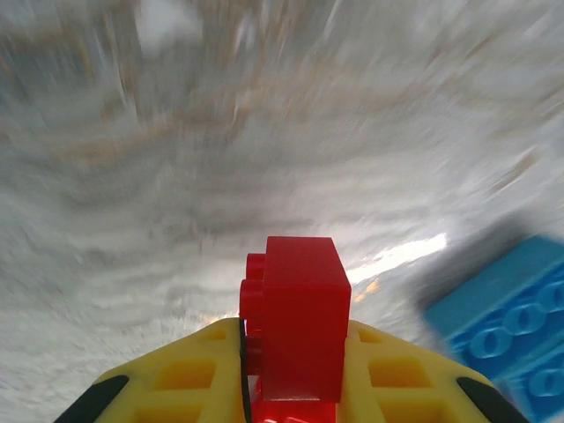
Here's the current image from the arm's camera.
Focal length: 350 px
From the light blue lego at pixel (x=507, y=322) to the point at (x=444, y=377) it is 0.094 m.
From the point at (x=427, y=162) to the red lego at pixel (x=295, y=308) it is 0.095 m.
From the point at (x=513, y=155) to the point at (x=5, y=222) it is 0.197 m.
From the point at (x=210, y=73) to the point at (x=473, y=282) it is 0.134 m.
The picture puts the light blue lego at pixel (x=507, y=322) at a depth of 0.134 m.
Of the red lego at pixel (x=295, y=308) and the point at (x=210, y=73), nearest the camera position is the red lego at pixel (x=295, y=308).
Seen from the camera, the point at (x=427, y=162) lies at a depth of 0.138 m.
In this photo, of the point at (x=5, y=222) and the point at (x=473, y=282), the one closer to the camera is the point at (x=5, y=222).
